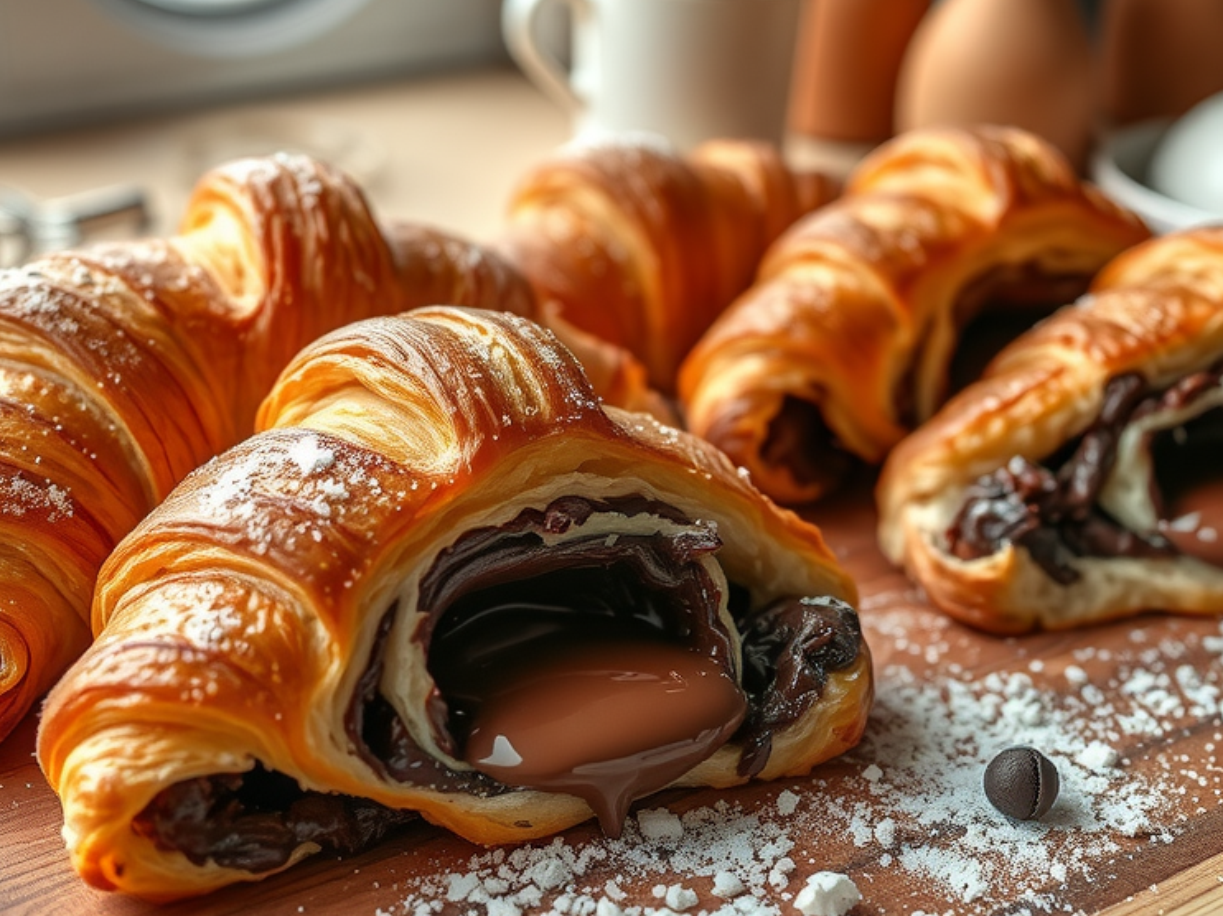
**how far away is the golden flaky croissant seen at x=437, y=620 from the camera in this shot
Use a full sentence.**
From the viewpoint of this photo, the golden flaky croissant seen at x=437, y=620 is 44.3 cm away.

